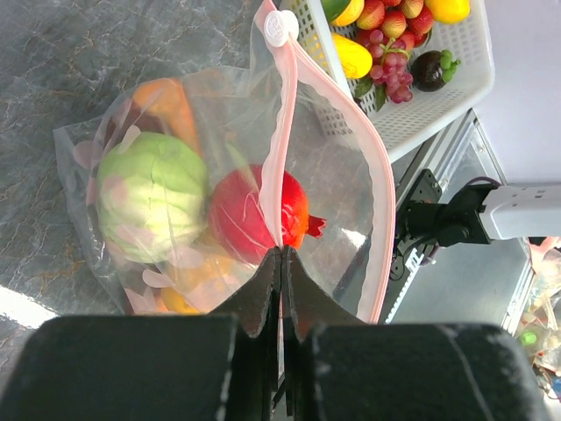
The estimated depth of the red apple at (245, 215) from the camera is nine inches.
Measured from the camera, the green cabbage at (152, 193) is nine inches away.
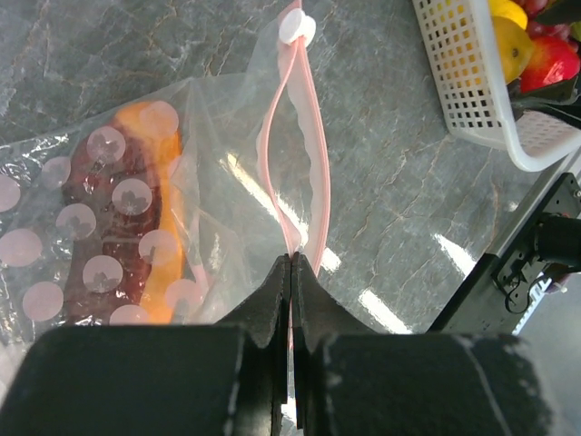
The estimated depth of the surface at (5, 257) from the camera is ten inches.
Measured from the camera, the surface at (209, 416) is one inch away.
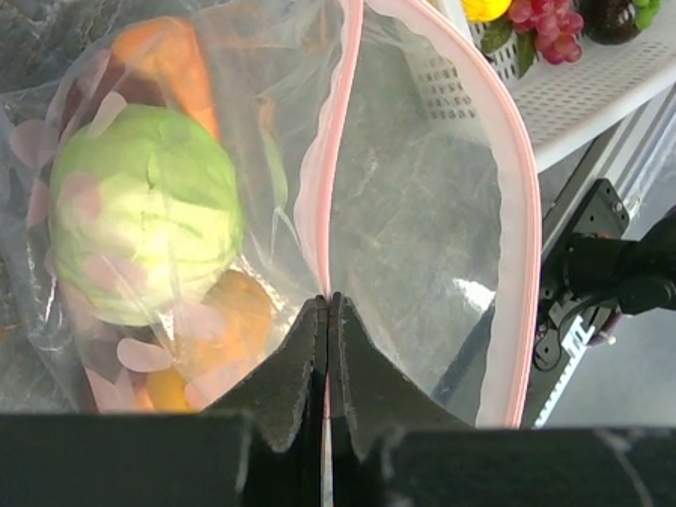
The estimated depth of the cabbage at (148, 211) from the camera is nine inches.
Measured from the camera, the surface at (607, 95) is nineteen inches away.
